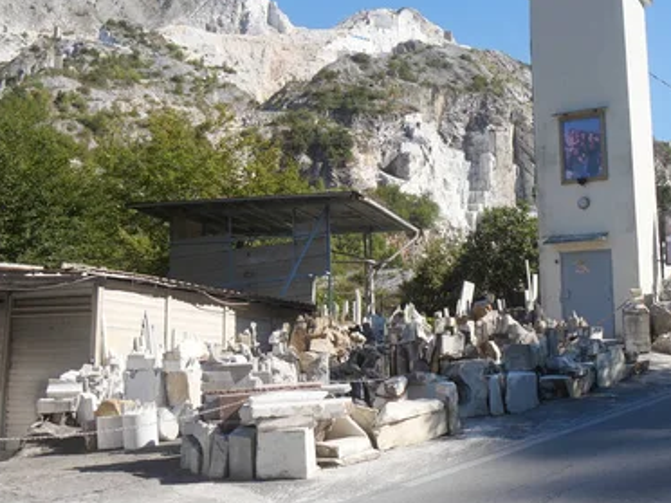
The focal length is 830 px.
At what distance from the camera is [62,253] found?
2724 centimetres

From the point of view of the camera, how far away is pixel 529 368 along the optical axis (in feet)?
46.8

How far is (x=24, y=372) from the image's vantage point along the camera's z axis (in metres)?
15.9

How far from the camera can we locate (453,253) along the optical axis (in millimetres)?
46800

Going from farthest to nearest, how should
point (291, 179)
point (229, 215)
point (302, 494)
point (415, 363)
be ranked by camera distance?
point (291, 179)
point (229, 215)
point (415, 363)
point (302, 494)

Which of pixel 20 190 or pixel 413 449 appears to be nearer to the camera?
pixel 413 449

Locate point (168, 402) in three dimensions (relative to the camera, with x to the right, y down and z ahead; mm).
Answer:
(-2499, 2278, 13005)

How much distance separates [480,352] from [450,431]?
5.11m

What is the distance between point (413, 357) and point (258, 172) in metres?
24.0

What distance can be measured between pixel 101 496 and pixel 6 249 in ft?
64.0

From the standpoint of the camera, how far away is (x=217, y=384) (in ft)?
43.0

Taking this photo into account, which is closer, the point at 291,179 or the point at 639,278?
the point at 639,278

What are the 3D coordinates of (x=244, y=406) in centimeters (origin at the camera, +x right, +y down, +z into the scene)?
(-99, 170, 939)

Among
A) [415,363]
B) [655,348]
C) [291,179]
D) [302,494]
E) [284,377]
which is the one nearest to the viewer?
[302,494]

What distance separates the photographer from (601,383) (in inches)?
582

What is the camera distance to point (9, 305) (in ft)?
52.6

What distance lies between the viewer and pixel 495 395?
12628mm

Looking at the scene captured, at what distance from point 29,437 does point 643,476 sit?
27.0 feet

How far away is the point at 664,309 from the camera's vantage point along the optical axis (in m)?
21.5

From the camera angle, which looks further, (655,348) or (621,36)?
(621,36)

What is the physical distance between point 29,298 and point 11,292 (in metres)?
0.33

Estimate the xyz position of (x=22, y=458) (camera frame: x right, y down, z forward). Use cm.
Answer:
(-425, 282, 1200)

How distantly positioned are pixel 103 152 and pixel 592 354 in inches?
1209
